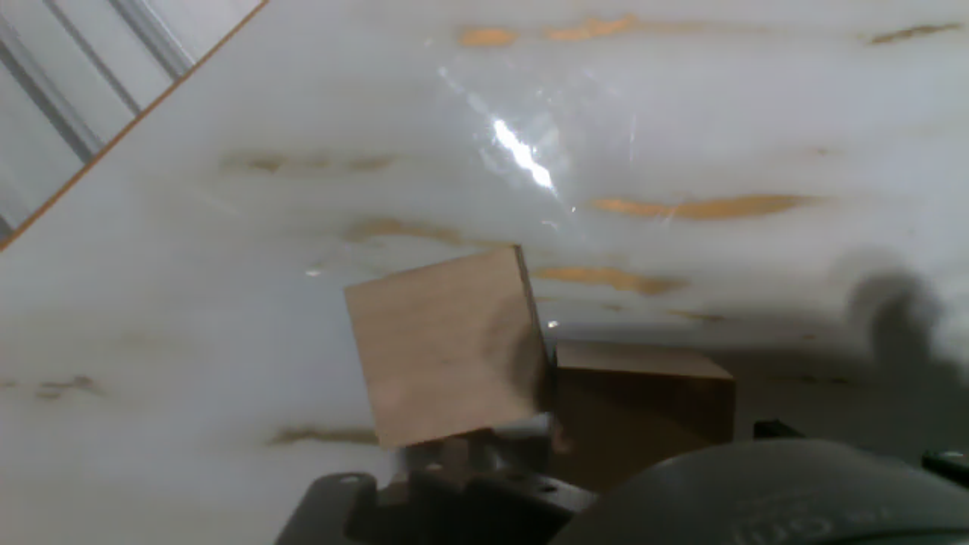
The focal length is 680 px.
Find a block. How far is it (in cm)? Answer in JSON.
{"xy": [442, 317], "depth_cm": 19.2}
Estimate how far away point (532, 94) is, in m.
0.235
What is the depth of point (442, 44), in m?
0.236
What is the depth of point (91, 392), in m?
0.253
